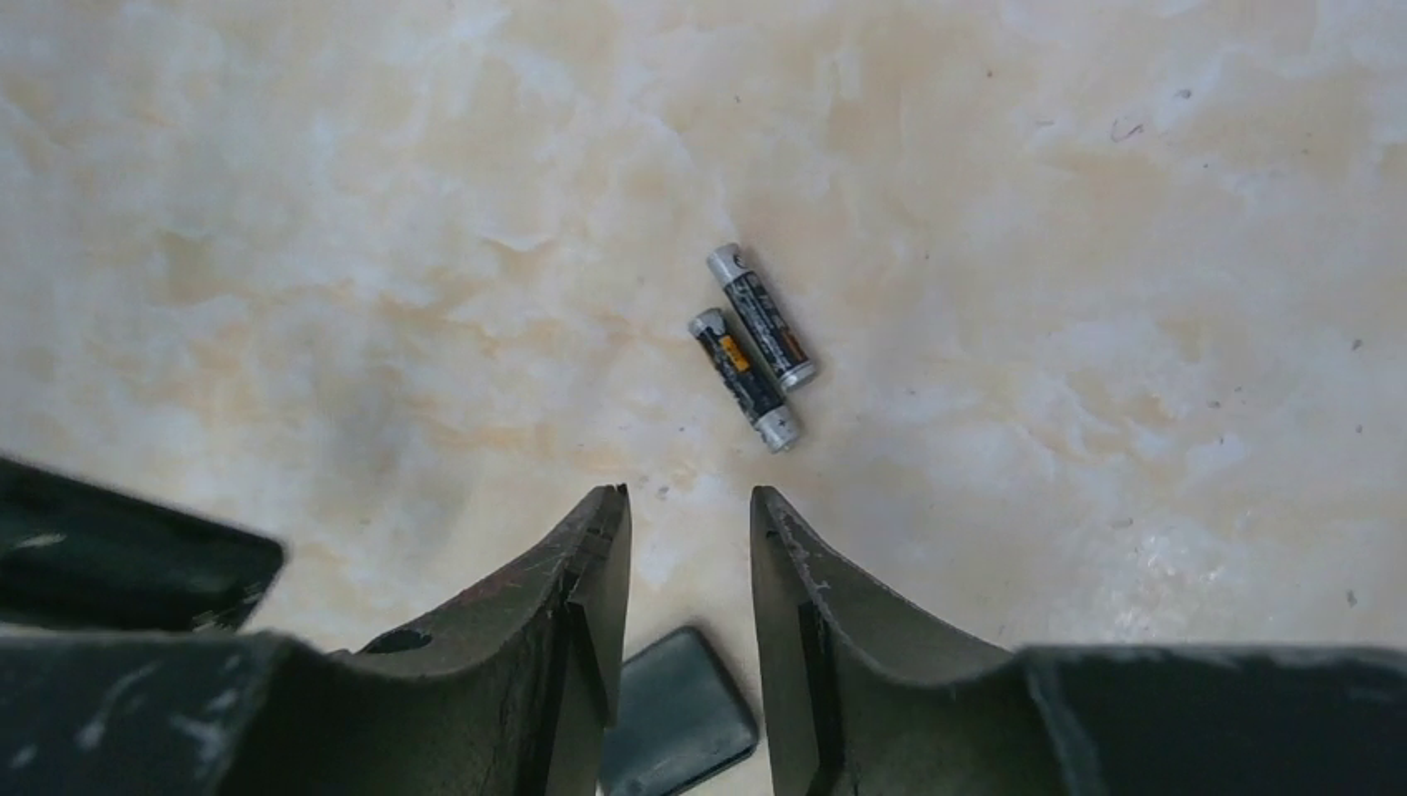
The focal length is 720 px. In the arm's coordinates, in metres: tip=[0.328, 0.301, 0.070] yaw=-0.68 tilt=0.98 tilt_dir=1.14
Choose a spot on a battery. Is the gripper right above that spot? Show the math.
Battery: at (749, 385)
Going straight down, the gripper lands at: (753, 488)
Gap right in the image ≈ 0.001 m
Gap up in the image ≈ 0.028 m
Image right, in the arm's axes = (cos(yaw), sin(yaw)) = (cos(-0.68), sin(-0.68)) = (0.778, -0.629)
Image up, in the arm's axes = (-sin(yaw), cos(yaw)) = (0.629, 0.778)
Move = gap right × image right + gap up × image up = 0.001 × (0.778, -0.629) + 0.028 × (0.629, 0.778) = (0.018, 0.021) m
New position = tip + move = (0.328, 0.301) + (0.018, 0.021) = (0.346, 0.322) m
Distance to move = √(0.018² + 0.021²) = 0.028 m
Lined up (within 0.02 m)? 0.028 ≥ 0.02, so no
